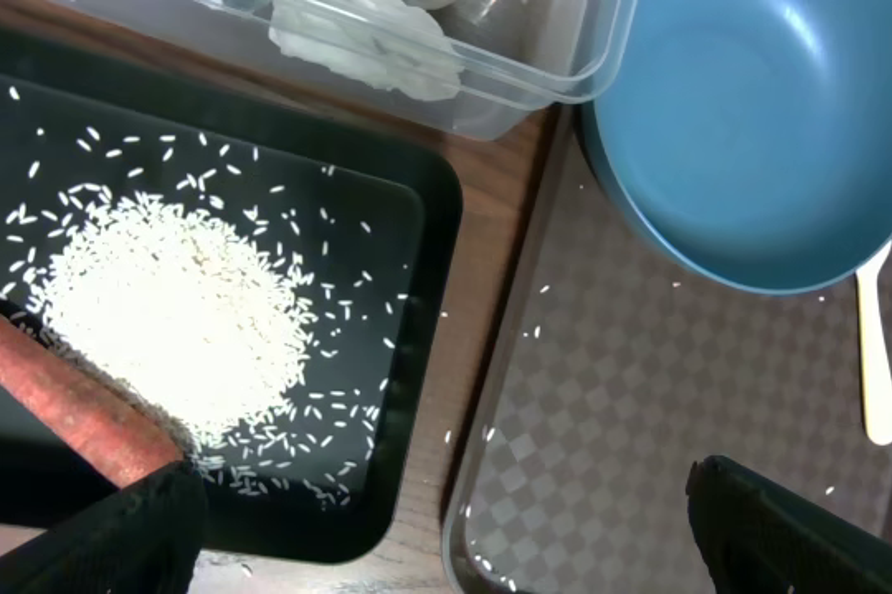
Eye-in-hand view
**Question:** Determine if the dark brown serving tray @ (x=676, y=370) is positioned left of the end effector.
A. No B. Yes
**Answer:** A

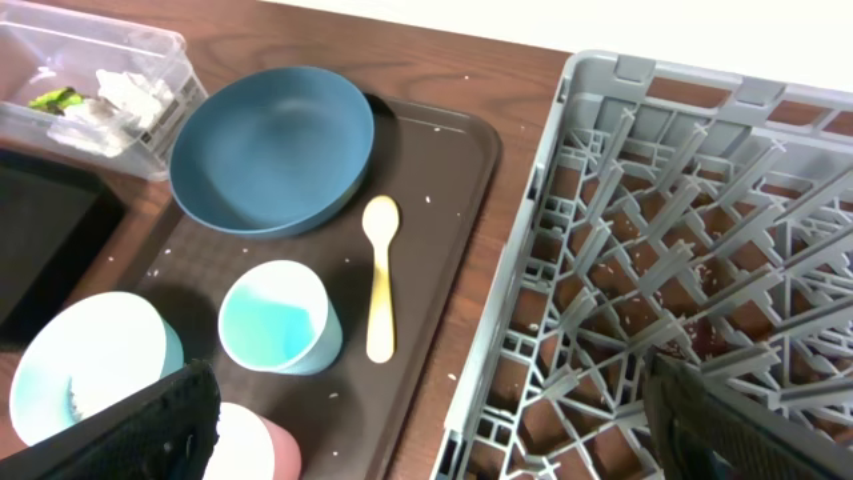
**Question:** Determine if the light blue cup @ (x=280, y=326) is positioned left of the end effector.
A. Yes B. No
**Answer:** A

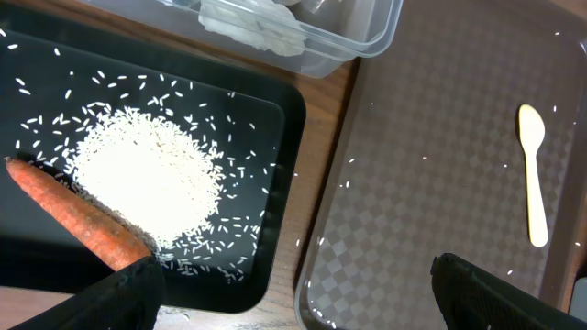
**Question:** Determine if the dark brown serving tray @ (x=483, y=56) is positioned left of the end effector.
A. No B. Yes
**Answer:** A

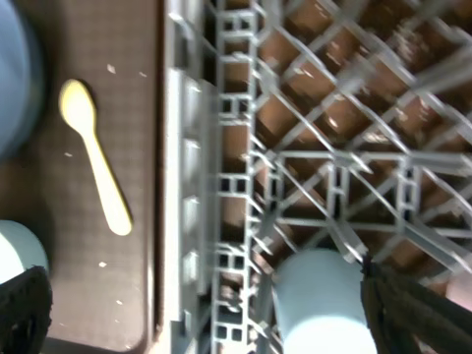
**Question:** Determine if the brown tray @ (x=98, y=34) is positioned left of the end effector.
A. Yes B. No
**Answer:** A

